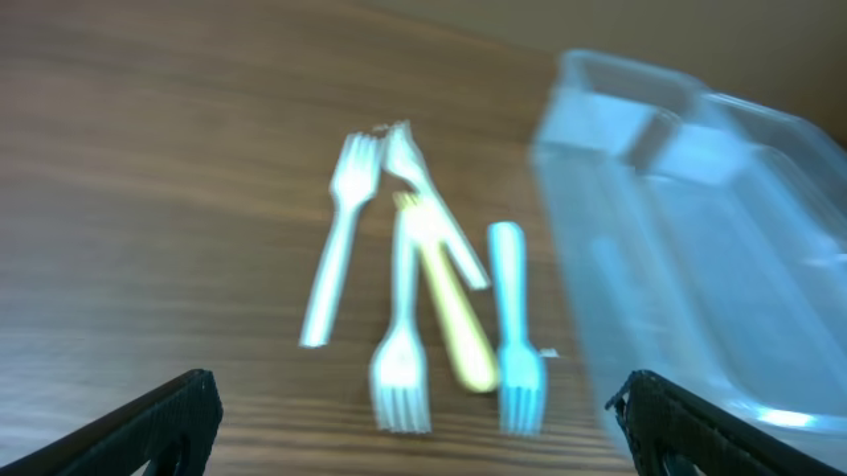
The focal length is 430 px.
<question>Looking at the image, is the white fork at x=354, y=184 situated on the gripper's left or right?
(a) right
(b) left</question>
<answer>(b) left</answer>
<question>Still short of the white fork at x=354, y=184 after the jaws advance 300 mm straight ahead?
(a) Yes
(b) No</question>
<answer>(b) No</answer>
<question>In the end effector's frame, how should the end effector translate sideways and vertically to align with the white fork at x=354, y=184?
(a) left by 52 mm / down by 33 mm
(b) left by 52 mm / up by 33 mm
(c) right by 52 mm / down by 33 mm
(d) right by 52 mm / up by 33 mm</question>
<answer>(a) left by 52 mm / down by 33 mm</answer>
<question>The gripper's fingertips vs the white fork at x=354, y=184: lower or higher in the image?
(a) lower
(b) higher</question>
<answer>(a) lower</answer>
